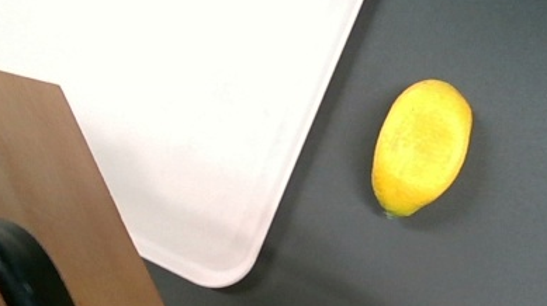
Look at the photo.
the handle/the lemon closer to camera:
handle
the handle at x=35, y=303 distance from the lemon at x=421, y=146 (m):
0.25
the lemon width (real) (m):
0.05
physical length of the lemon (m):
0.09
